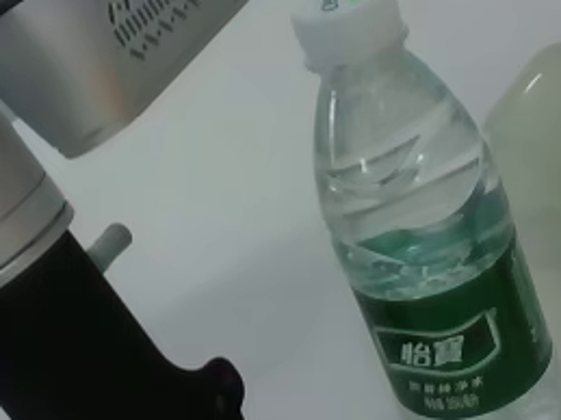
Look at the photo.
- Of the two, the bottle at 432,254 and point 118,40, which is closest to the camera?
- Point 118,40.
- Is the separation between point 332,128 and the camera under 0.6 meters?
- Yes.
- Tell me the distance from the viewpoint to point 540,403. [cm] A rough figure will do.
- 45 centimeters.
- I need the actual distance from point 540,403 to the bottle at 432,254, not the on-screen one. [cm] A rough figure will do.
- 8 centimeters.
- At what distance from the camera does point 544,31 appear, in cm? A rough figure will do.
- 73 centimeters.
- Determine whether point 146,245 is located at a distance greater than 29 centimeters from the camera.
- Yes.
